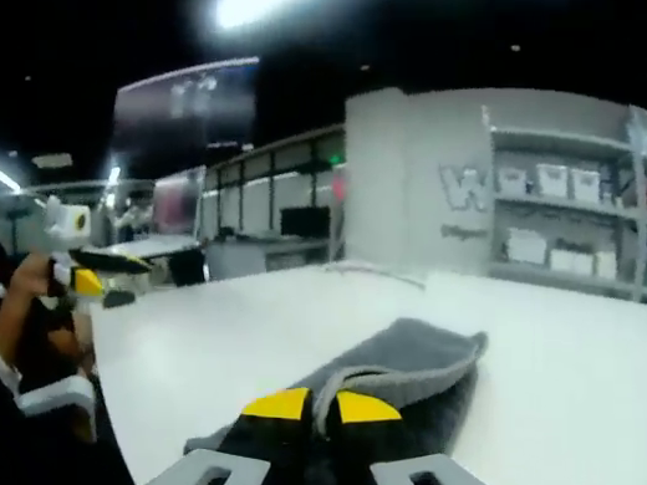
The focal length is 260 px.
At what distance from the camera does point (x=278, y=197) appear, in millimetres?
4867
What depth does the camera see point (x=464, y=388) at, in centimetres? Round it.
26
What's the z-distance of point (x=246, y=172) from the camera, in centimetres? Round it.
526
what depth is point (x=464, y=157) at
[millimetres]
2603
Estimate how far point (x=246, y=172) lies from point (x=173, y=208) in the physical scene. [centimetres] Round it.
478
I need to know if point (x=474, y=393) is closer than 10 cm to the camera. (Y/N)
N.
